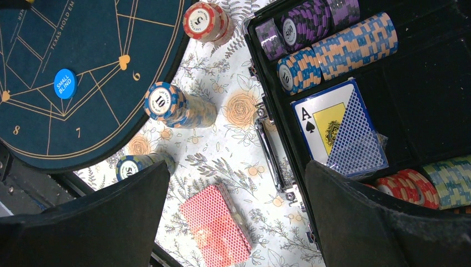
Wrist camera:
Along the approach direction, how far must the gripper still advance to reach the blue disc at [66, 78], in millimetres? 246 mm.
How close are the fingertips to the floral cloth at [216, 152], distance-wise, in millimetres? 169 mm.
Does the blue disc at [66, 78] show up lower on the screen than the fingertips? No.
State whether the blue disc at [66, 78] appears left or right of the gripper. Left.
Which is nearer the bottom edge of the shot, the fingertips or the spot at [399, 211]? The spot at [399, 211].
